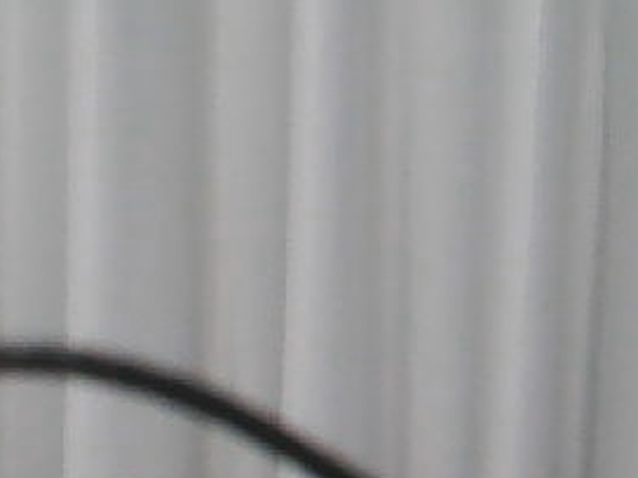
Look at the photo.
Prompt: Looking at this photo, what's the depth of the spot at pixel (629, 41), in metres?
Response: 0.714 metres

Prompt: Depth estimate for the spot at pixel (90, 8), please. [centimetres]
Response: 68.1 centimetres

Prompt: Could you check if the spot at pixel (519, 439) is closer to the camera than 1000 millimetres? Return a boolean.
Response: true

